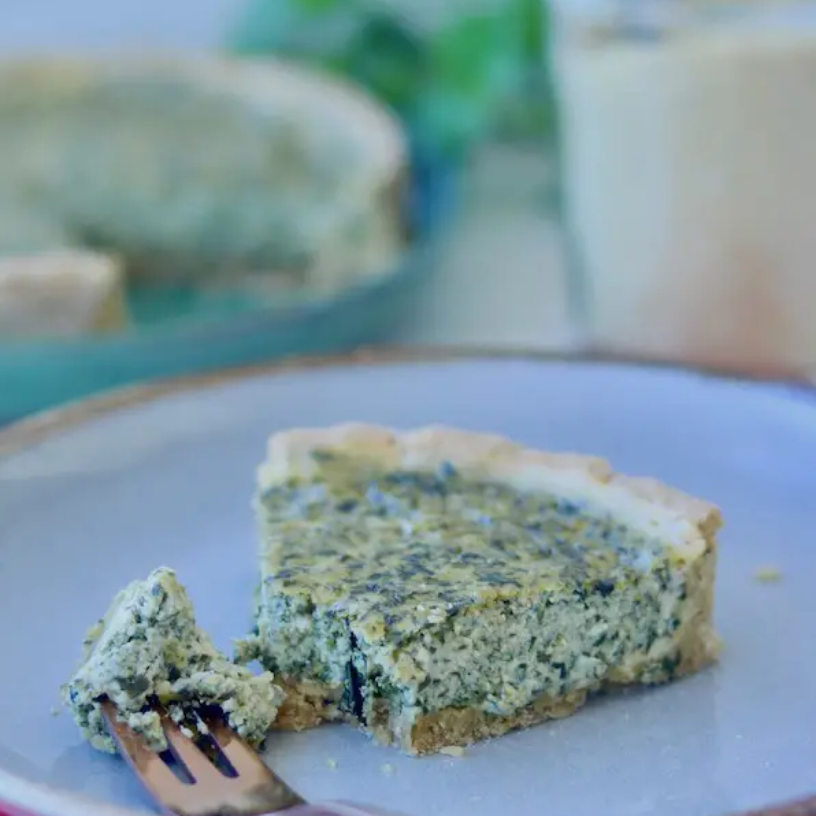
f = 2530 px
need distance the slice of savory tart at pixel <468, 581> to the metal fork at pixel <274, 805>
~9.3 cm
Looking at the slice of savory tart at pixel <468, 581>, how wide is it?
~7.4 cm
